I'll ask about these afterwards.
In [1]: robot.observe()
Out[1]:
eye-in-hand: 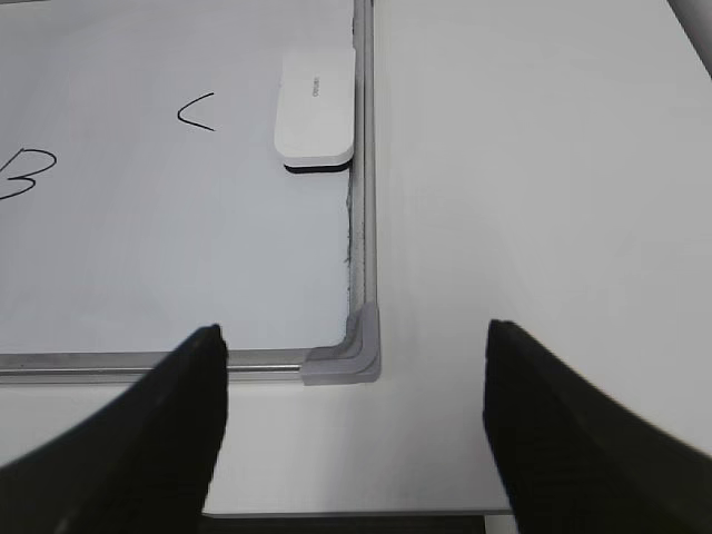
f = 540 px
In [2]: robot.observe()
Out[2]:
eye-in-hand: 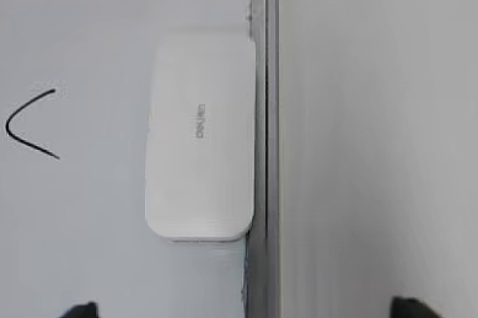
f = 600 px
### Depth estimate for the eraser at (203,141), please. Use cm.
35.2 centimetres

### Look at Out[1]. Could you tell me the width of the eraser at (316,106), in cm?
6.0 centimetres

